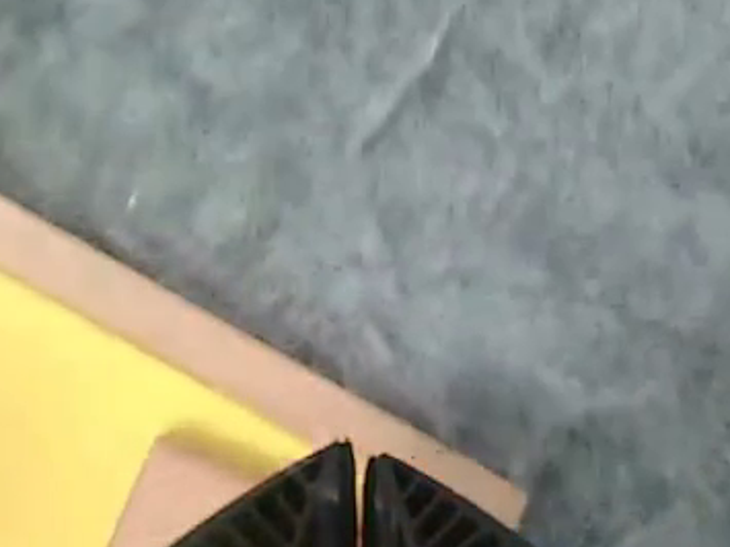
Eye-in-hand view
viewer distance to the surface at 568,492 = 16 centimeters
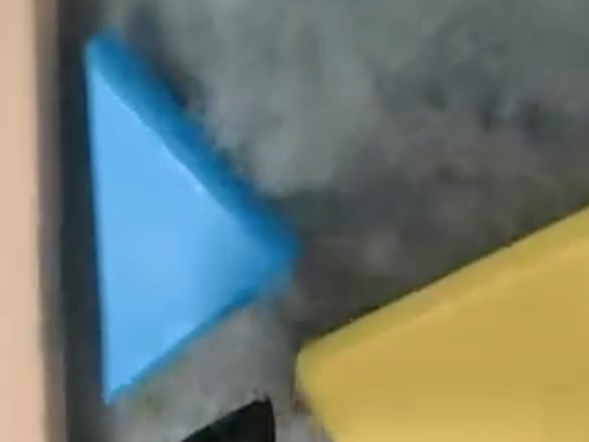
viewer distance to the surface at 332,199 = 12 centimeters
